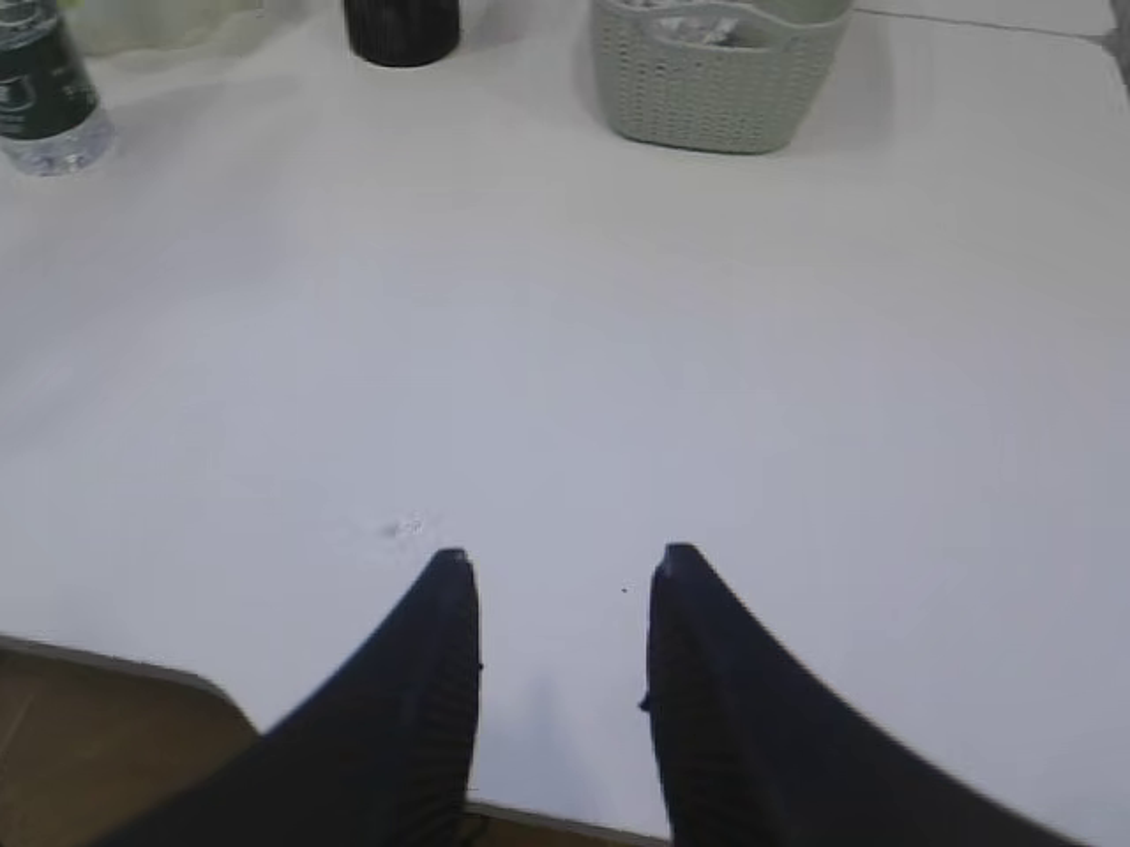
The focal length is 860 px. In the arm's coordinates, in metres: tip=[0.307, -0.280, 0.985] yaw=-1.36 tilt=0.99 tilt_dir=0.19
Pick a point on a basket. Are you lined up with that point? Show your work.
Basket: at (724, 97)
Spot straight below the gripper: (536, 797)
Error right in the picture ≈ 0.110 m
Error up in the picture ≈ 0.365 m
Picture right, in the arm's axes = (cos(yaw), sin(yaw)) = (cos(-1.36), sin(-1.36)) = (0.209, -0.978)
Picture up, in the arm's axes = (-sin(yaw), cos(yaw)) = (0.978, 0.209)
Move = error right × picture right + error up × picture up = 0.110 × (0.209, -0.978) + 0.365 × (0.978, 0.209) = (0.380, -0.031) m
Goal = tip + move = (0.307, -0.280) + (0.380, -0.031) = (0.687, -0.311) m
Length of the move = √(0.380² + (-0.031)²) = 0.381 m
Lined up (within 0.02 m)? 0.381 ≥ 0.02, so no
